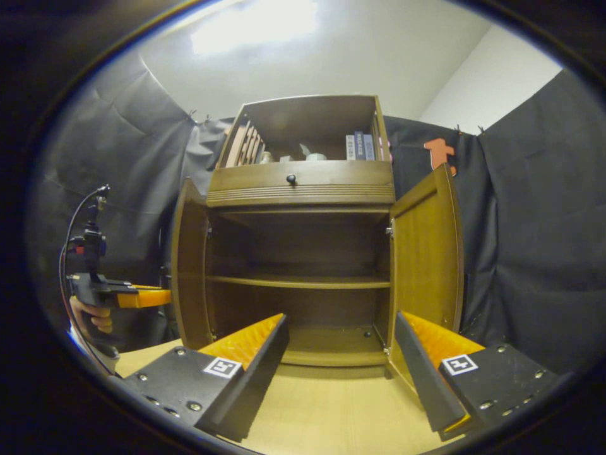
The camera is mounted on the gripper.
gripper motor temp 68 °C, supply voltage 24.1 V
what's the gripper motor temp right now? The gripper motor is at 68 °C.
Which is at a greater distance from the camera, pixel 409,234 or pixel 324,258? Pixel 324,258.
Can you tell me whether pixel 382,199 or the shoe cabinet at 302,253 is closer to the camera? Pixel 382,199.
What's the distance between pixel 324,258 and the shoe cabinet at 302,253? 0.093 metres.
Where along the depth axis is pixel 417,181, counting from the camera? 0.834 metres.
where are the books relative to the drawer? on the open shelf above it
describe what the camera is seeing A wooden cabinet with both doors open and empty lower shelves stands on a light wood surface, with books on its top shelf, gripper jaws in front and a hand holding another gripper device at the left.
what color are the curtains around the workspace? The curtains are black.
